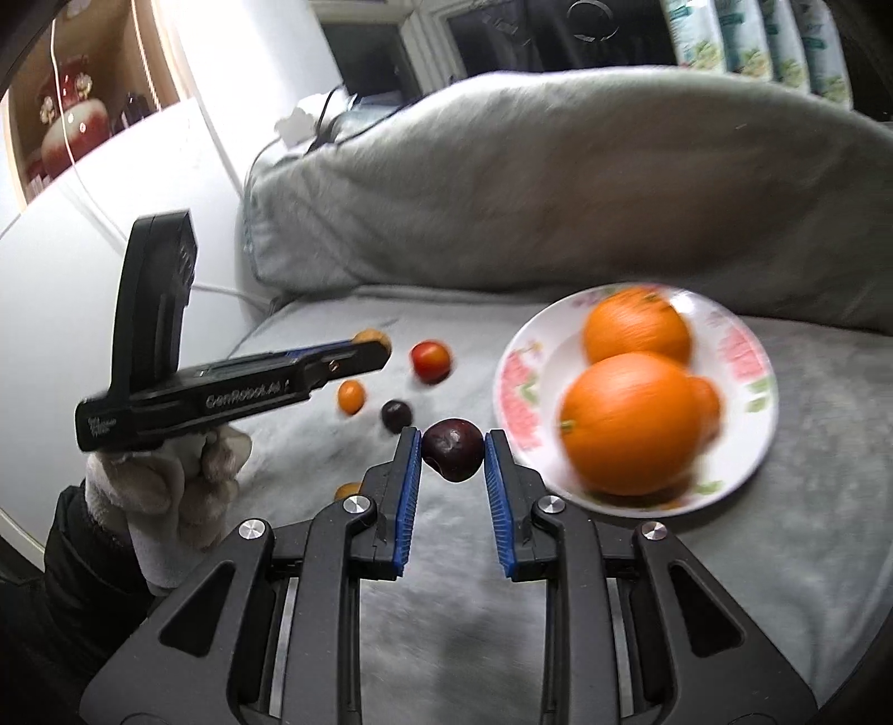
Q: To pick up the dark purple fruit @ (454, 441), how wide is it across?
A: roughly 2.3 centimetres
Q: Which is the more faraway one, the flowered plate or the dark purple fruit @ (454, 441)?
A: the flowered plate
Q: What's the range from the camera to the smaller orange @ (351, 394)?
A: roughly 27.2 centimetres
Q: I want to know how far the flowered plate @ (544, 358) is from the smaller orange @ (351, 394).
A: roughly 15.4 centimetres
